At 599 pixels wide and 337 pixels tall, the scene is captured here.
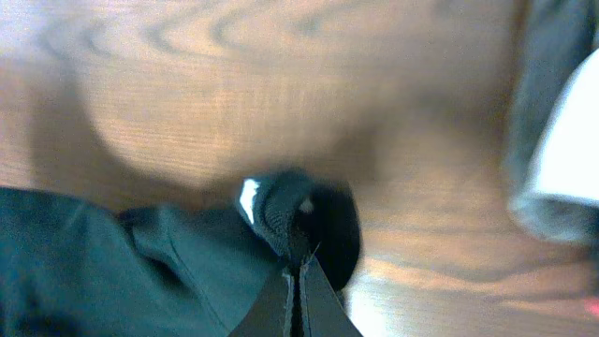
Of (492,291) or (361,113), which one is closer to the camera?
(492,291)

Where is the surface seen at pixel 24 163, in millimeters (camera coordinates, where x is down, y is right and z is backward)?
(-5, -362, -400)

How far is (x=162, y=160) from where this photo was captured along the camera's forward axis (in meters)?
0.340

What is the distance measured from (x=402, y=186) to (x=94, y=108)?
1.254ft

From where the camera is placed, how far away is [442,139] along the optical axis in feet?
0.865

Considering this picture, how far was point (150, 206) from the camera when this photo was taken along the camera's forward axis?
333 millimetres

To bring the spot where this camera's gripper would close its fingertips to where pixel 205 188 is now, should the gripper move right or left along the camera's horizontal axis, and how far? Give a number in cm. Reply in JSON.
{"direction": "left", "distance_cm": 9.6}

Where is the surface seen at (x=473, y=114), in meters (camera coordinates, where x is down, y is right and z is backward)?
(-0.045, 0.152, -0.260)

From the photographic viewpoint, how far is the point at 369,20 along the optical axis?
0.301 meters

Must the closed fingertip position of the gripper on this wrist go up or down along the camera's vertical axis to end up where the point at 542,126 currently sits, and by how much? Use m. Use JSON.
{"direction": "up", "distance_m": 0.064}

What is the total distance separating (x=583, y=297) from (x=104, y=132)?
0.490 meters

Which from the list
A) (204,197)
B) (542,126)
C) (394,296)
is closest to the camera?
(542,126)

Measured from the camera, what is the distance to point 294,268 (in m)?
0.083

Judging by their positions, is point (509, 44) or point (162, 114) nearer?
point (509, 44)

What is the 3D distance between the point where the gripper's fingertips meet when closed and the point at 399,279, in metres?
0.190

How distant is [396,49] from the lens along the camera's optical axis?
289 mm

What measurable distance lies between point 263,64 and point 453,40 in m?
0.186

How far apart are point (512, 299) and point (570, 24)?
0.657 ft

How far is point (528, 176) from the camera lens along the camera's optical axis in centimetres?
22.1

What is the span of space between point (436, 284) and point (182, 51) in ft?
1.183

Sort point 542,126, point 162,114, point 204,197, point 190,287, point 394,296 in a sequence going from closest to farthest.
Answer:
point 542,126 → point 394,296 → point 190,287 → point 204,197 → point 162,114

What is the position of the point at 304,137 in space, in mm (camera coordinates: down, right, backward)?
(-29, 8, -299)

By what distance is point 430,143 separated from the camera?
26.6 cm

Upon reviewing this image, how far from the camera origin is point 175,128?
0.343m

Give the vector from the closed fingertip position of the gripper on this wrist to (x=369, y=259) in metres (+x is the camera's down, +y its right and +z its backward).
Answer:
(0.046, 0.063, -0.168)

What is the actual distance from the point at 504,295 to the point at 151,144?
1.214 feet

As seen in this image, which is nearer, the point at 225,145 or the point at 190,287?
the point at 190,287
